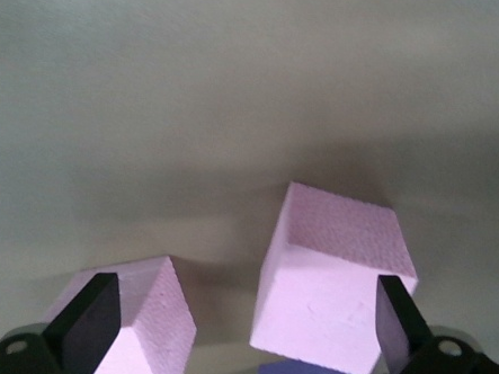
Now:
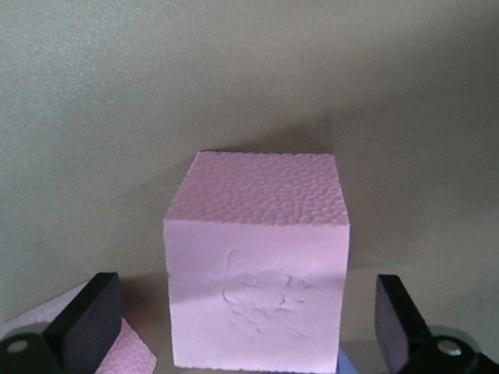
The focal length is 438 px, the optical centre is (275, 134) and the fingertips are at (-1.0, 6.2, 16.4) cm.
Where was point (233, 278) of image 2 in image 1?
[320, 294]
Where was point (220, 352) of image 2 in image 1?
[288, 343]
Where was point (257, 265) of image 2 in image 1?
[341, 289]
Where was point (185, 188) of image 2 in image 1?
[293, 216]
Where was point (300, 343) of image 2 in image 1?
[350, 351]
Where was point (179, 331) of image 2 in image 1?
[265, 321]
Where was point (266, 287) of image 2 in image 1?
[341, 306]
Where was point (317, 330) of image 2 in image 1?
[366, 345]
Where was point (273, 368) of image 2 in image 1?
[317, 362]
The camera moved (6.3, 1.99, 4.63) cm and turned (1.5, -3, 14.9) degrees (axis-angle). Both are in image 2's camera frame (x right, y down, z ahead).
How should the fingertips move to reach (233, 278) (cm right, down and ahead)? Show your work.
In image 1: (320, 294)
Lens distortion: small
Corrected for the turn = (320, 294) rotated by (-1.5, 3, -14.9) degrees = (386, 288)
Disparity in x = 386 - 233 = 153 px
Pixels from centre = 386 - 275 = 111 px
Depth = (focal length * move right - pixels from centre * move ahead) / disparity = (438 * 6.3 - 111 * 4.63) / 153 = (2759.4 - 513.93) / 153 = 2245.47 / 153 = 14.7 cm
Right of the camera = (x - centre x) * depth / focal length = (233 - 275) * 14.7 / 438 = -1.4 cm
Down from the camera = (y - centre y) * depth / focal length = (278 - 134) * 14.7 / 438 = 4.8 cm
From the fingertips = (right, down, depth) - fingertips = (-1.4, 4.8, 14.7) - (-1.0, 6.2, 16.4) = (-0.4, -1.4, -1.7) cm
Would the fingertips close on that exact spot? maybe
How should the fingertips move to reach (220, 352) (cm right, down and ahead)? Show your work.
In image 1: (288, 343)
Lens distortion: small
Corrected for the turn = (288, 343) rotated by (-1.5, 3, -14.9) degrees = (367, 345)
Disparity in x = 367 - 220 = 147 px
Pixels from centre = 367 - 275 = 92 px
Depth = (focal length * move right - pixels from centre * move ahead) / disparity = (438 * 6.3 - 92 * 4.63) / 147 = (2759.4 - 425.96) / 147 = 2333.44 / 147 = 15.9 cm
Right of the camera = (x - centre x) * depth / focal length = (220 - 275) * 15.9 / 438 = -2.0 cm
Down from the camera = (y - centre y) * depth / focal length = (352 - 134) * 15.9 / 438 = 7.9 cm
From the fingertips = (right, down, depth) - fingertips = (-2.0, 7.9, 15.9) - (-1.0, 6.2, 16.4) = (-1.0, 1.7, -0.5) cm
Would the fingertips close on that exact spot? maybe
